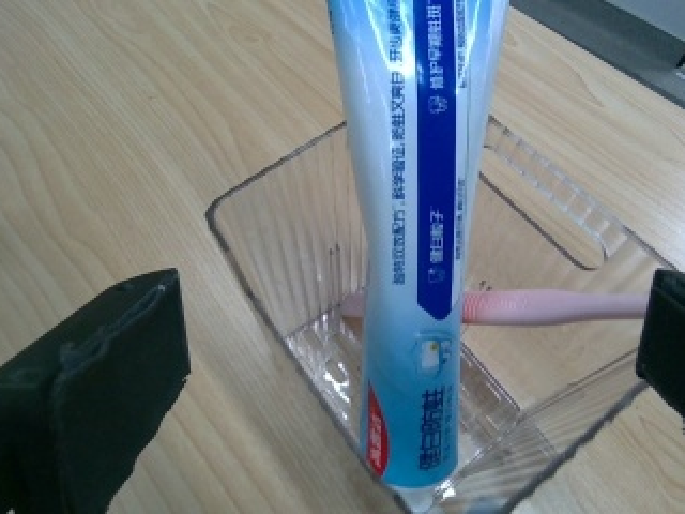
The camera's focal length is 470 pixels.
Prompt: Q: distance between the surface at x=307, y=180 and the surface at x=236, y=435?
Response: about 0.120 m

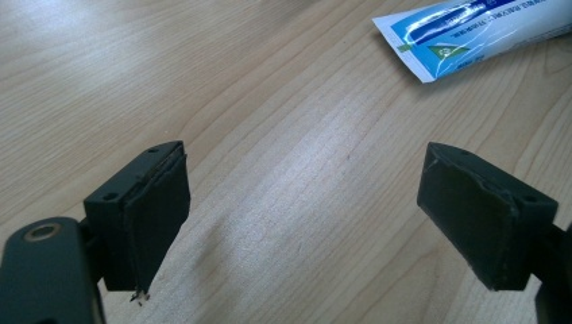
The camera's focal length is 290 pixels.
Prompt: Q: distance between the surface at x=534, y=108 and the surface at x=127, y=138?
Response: about 0.220 m

